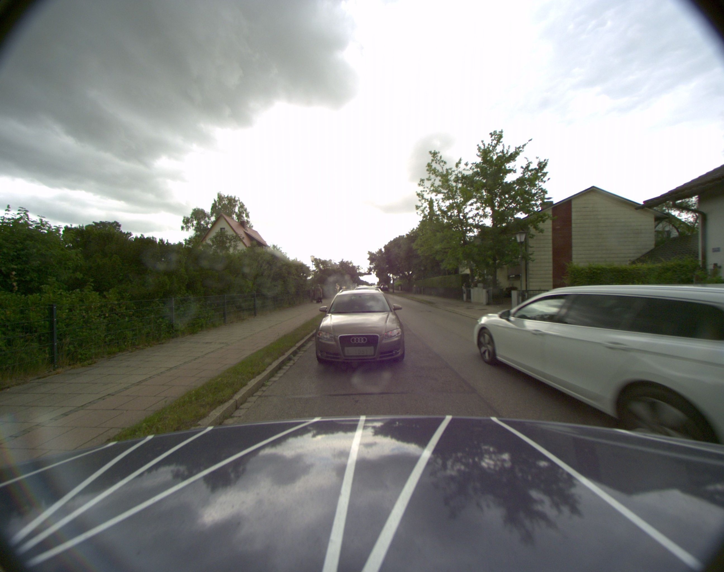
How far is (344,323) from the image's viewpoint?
206 inches

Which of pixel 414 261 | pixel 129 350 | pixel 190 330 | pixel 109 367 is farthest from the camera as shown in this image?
pixel 414 261

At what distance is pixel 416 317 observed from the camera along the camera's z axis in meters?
12.6

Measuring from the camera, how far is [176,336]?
6.79 meters

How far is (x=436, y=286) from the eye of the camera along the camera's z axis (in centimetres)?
3007

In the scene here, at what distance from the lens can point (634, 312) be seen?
2.34 m

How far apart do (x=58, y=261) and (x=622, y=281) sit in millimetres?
20521

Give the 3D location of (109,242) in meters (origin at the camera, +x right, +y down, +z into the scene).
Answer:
(-7.32, -1.33, 7.33)

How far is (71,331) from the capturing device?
482 cm

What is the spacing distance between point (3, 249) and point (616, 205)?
3067 centimetres

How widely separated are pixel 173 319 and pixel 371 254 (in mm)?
55726

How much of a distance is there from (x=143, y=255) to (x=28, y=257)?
2.08 meters

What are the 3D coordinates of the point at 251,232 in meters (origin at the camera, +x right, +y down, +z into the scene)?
(-14.85, -7.49, 33.74)

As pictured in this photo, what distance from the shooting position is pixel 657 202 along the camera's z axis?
10217 mm

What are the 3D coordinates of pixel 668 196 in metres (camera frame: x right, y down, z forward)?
(11.71, -3.53, 9.75)

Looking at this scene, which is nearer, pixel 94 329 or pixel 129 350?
pixel 94 329

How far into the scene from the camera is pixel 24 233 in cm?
501

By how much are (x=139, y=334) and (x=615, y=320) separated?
8.37 meters

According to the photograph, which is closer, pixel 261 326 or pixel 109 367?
pixel 109 367

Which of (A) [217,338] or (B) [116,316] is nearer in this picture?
(B) [116,316]

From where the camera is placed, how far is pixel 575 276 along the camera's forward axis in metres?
13.1

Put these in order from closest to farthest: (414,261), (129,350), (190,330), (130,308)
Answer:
1. (129,350)
2. (130,308)
3. (190,330)
4. (414,261)

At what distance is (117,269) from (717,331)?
33.2 ft
